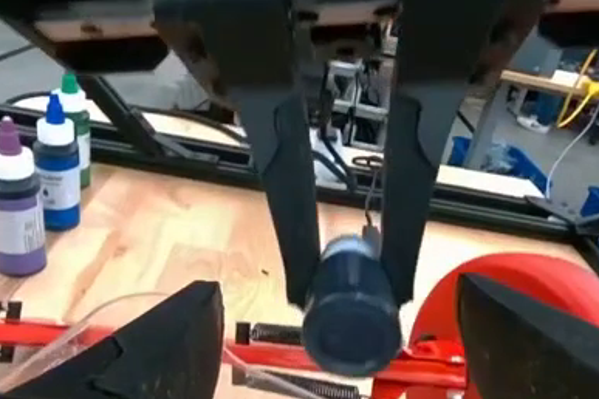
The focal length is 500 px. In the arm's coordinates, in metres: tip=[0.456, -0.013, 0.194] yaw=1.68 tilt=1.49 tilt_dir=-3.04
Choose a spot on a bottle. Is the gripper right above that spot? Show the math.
Bottle: pixel (14, 180)
Spot straight below the gripper: (327, 342)
Error right in the image ≈ -0.192 m
Error up in the image ≈ 0.229 m
Image right, in the arm's axes = (cos(yaw), sin(yaw)) = (cos(1.68), sin(1.68)) = (-0.109, 0.994)
Image up, in the arm's axes = (-sin(yaw), cos(yaw)) = (-0.994, -0.109)
Move = error right · image right + error up · image up = -0.192 · (-0.109, 0.994) + 0.229 · (-0.994, -0.109) = (-0.207, -0.216) m
Goal = tip + move = (0.456, -0.013) + (-0.207, -0.216) = (0.249, -0.229) m
Distance to move = √((-0.207)² + (-0.216)²) = 0.299 m
Lined up (within 0.02 m)? 0.299 ≥ 0.02, so no
